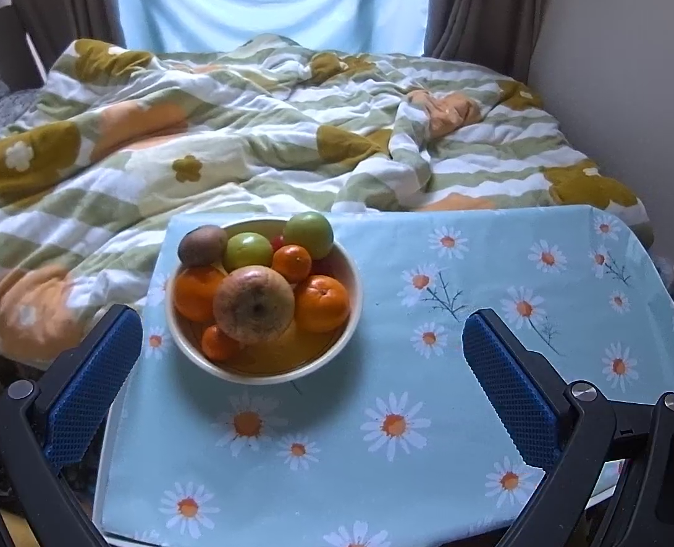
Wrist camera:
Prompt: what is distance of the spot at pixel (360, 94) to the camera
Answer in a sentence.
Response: Relative to the camera, the spot at pixel (360, 94) sits at a depth of 102.9 cm.

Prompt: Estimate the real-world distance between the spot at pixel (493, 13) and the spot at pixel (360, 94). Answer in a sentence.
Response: The straight-line distance between the spot at pixel (493, 13) and the spot at pixel (360, 94) is 77.1 cm.

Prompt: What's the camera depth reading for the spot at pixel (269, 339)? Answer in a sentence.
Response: As far as I can tell, the spot at pixel (269, 339) is 32.7 cm from the camera.

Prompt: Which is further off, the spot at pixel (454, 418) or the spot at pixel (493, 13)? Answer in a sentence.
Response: Comparing the spot at pixel (454, 418) with the spot at pixel (493, 13), the object at greater depth is the spot at pixel (493, 13).

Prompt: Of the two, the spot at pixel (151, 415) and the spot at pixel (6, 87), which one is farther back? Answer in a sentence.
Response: Of the spot at pixel (151, 415) and the spot at pixel (6, 87), the one sitting further away is the spot at pixel (6, 87).

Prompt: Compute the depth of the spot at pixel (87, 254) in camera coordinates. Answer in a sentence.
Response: The distance between the lens and the spot at pixel (87, 254) is 65.4 cm.

